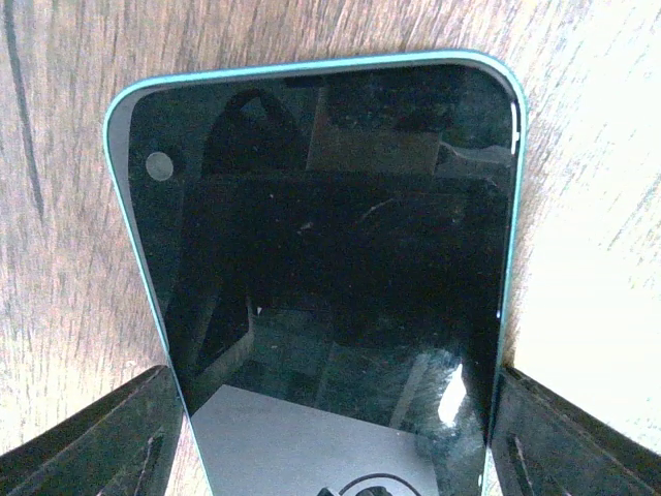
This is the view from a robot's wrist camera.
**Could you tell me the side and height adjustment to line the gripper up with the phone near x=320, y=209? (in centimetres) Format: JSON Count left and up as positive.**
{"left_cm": 0.3, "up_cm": 4.6}

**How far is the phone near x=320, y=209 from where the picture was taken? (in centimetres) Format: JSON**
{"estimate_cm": 7.5}

